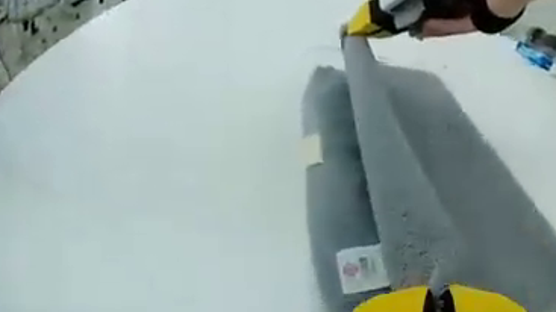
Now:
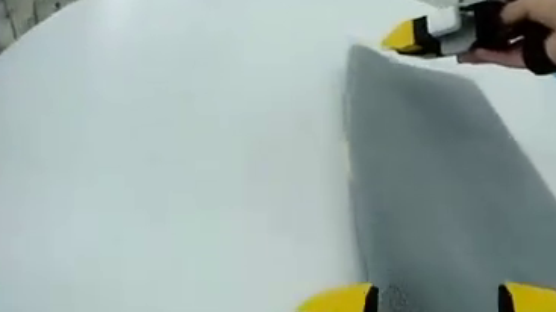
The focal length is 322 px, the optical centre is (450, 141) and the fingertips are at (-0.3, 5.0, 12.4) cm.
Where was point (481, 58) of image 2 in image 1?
[435, 29]
